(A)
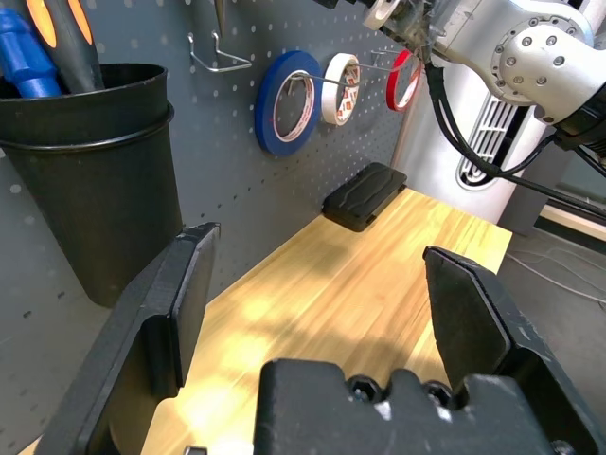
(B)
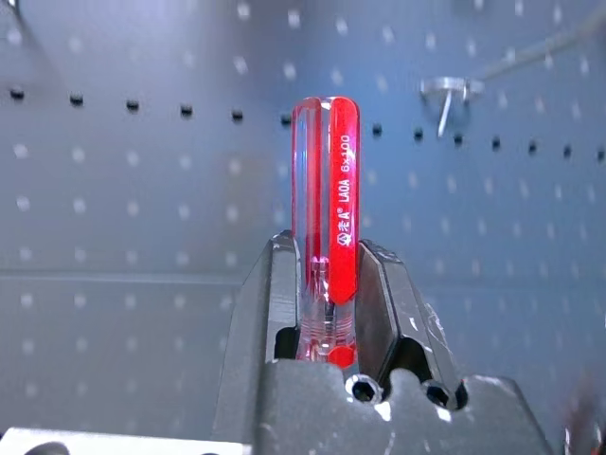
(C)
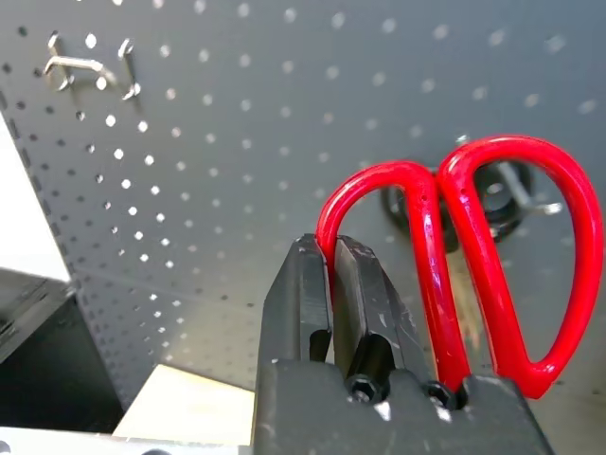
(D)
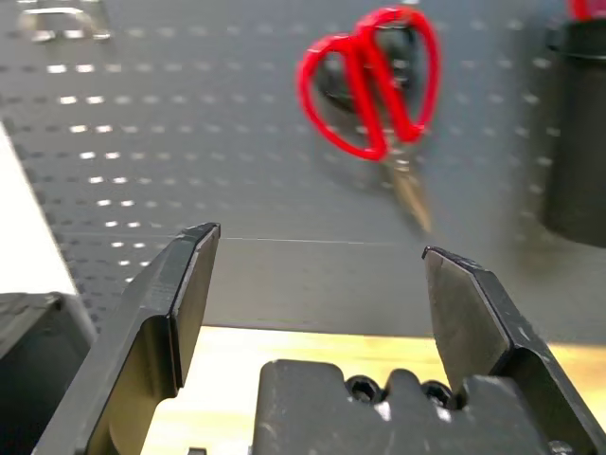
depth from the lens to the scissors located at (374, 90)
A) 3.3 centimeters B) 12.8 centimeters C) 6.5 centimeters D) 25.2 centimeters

D

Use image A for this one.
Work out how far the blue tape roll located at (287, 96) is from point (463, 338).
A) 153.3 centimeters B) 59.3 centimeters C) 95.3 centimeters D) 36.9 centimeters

D

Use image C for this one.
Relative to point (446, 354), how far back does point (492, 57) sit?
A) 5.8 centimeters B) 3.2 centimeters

B

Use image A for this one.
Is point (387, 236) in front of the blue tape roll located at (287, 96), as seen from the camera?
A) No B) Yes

A

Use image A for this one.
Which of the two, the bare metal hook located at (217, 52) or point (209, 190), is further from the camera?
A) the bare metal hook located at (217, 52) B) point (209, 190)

B

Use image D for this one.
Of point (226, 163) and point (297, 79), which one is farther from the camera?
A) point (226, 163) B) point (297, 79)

A

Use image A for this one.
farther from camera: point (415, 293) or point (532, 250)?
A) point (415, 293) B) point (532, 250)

B

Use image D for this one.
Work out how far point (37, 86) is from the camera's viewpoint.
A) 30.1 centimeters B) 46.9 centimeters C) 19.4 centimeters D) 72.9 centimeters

A

